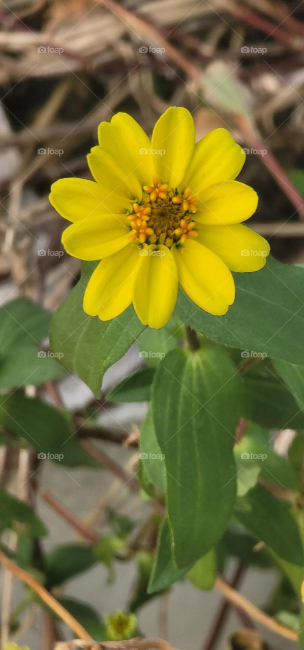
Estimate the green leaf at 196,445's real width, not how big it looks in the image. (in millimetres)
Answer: Looks like 15 mm.
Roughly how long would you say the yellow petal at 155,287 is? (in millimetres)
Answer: I'd guess 15 mm.
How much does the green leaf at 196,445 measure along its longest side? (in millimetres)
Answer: 44 mm, roughly.
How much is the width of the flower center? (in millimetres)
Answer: Just about 13 mm.
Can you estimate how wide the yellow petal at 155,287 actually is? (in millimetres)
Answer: It's about 8 mm across.
